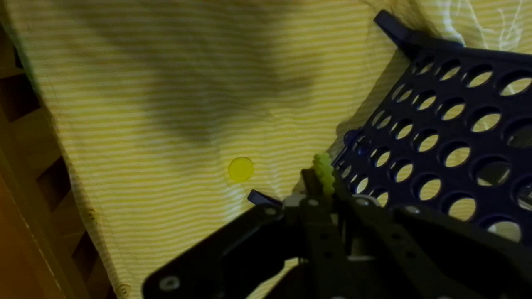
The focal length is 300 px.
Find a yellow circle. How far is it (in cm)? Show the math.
Position in the image: (241, 165)
Opposite edges: (227, 169), (253, 169)
Span in the image = 253 − 227 = 26 px
Actual span ≈ 3.1 cm
Distance = focal length × actual span ÷ span in the image = 300 × 3.1 ÷ 26 = 35.8 cm
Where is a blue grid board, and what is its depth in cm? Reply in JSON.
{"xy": [496, 152], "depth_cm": 22.2}
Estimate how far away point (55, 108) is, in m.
0.298
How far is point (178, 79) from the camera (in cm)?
31.4
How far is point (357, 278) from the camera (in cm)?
8.7
